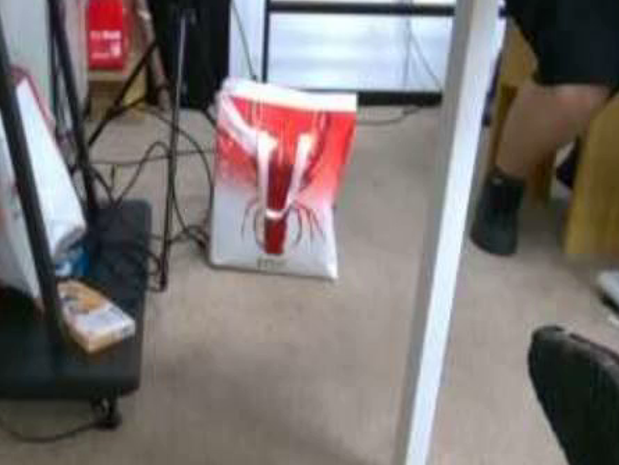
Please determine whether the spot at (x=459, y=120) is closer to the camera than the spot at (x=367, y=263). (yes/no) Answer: yes
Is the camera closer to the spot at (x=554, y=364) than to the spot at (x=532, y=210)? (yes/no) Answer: yes
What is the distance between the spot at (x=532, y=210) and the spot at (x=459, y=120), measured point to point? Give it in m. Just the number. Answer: 1.36
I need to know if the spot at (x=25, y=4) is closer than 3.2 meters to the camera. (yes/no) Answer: yes
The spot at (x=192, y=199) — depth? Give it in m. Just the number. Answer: 1.83
